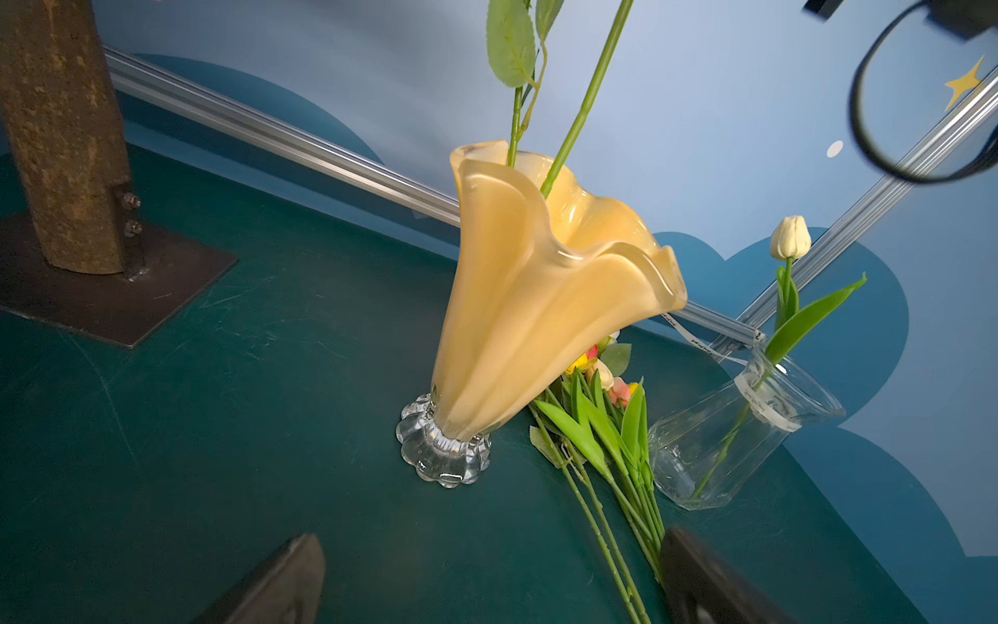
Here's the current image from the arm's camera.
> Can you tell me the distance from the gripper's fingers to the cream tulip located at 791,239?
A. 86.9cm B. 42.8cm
B. 42.8cm
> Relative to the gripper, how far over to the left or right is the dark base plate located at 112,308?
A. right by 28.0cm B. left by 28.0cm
B. left by 28.0cm
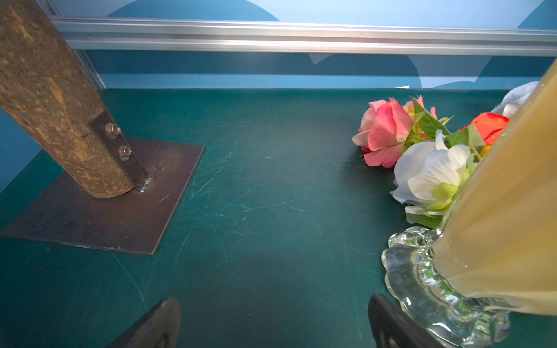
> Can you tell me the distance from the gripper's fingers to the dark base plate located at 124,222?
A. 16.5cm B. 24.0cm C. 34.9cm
A. 16.5cm
